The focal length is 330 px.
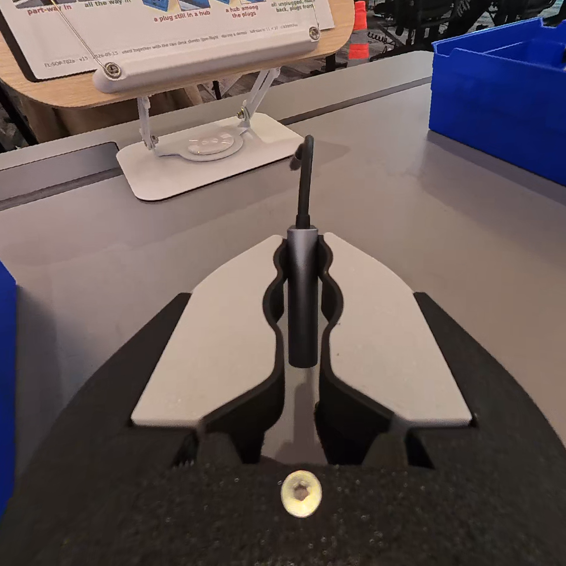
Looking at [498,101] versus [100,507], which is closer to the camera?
[100,507]

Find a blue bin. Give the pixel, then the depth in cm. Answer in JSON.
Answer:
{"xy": [553, 124], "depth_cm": 29.5}

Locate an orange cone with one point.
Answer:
(359, 34)

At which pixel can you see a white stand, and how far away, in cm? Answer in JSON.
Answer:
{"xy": [206, 158], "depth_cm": 41.5}

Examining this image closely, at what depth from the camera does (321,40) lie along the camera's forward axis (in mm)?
335

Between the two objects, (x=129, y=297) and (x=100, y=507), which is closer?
(x=100, y=507)

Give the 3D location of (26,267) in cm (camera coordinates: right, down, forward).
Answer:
(-23.0, -1.6, 31.7)

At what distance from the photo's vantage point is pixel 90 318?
0.268 meters

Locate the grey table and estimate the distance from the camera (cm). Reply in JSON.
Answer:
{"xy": [510, 295], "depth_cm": 23.7}

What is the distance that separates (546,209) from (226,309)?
347 mm

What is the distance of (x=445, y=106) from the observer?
390mm

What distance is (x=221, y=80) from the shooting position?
210.4 cm

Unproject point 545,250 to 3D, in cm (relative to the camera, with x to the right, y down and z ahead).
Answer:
(22.1, -2.9, 26.2)

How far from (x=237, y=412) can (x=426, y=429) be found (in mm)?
36

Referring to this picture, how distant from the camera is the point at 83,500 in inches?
2.21

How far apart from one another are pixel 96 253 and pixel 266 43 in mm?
250

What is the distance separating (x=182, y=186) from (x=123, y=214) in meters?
0.070

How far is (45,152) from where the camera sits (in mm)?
491

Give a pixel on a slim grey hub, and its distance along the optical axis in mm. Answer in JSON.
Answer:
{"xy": [301, 295], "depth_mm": 123}

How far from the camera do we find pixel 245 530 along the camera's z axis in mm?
48

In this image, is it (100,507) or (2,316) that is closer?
(100,507)

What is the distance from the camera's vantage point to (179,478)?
0.054m
